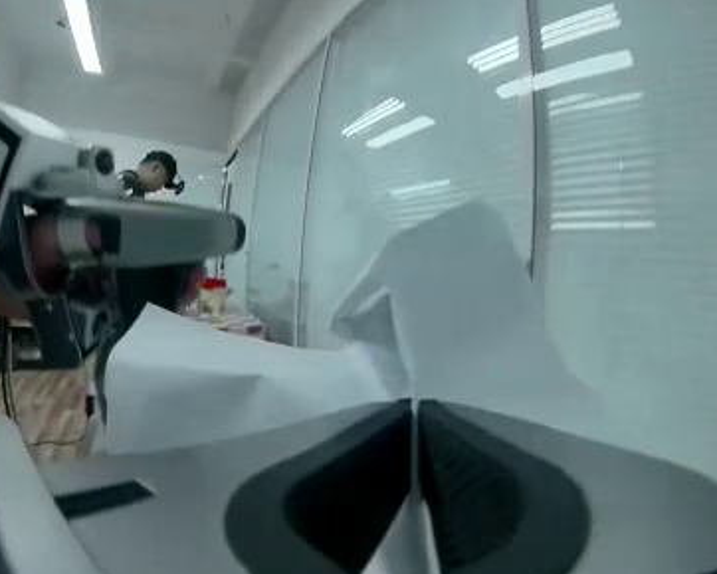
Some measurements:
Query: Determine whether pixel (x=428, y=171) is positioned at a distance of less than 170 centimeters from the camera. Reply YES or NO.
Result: YES
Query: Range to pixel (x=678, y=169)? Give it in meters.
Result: I'd estimate 0.289 meters.
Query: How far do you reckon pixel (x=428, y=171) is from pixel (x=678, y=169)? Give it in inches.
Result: roughly 23.2 inches
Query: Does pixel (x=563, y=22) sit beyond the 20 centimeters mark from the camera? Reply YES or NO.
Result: YES
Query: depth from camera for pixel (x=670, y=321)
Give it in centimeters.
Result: It's 32.4 centimeters away.
